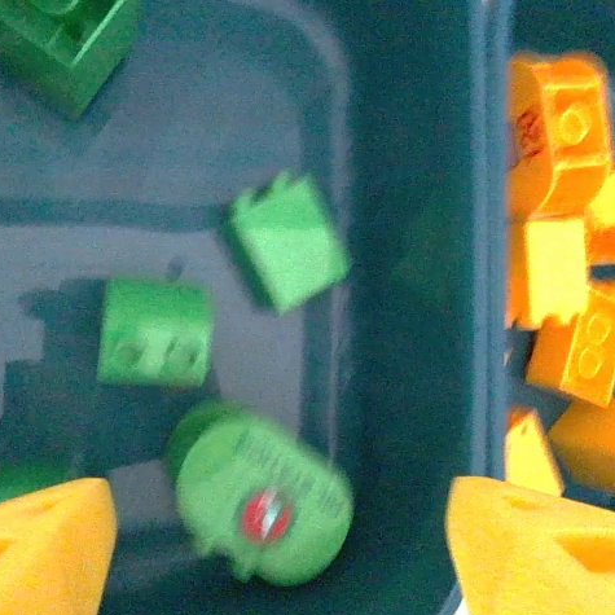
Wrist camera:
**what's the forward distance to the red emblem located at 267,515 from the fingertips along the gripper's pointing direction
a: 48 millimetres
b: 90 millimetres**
a

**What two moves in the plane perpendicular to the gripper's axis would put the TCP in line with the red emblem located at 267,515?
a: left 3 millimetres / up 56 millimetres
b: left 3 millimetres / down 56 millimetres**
b

